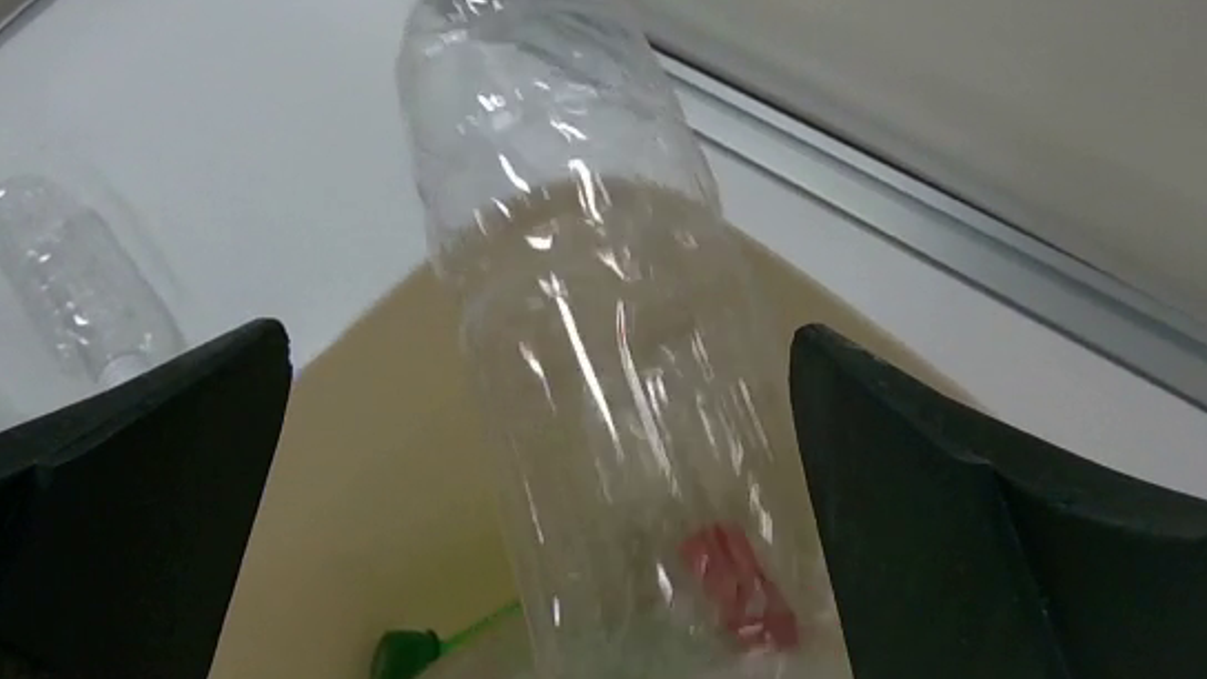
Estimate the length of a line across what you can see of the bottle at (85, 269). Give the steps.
Actual span ~ 7.4 cm
Opposite edges: (26, 309), (120, 247)
Span in the image = sqrt((120 - 26)**2 + (309 - 247)**2) = 113 px
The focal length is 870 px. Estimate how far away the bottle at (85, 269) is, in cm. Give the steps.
Depth = focal length * actual span / span in the image = 870 * 7.4 / 113 = 57.0 cm
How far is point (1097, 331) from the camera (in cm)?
44.4
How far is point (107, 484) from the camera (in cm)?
9.2
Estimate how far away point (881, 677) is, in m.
0.106
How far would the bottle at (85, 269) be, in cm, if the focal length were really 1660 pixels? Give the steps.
Depth = focal length * actual span / span in the image = 1660 * 7.4 / 113 = 108.7 cm
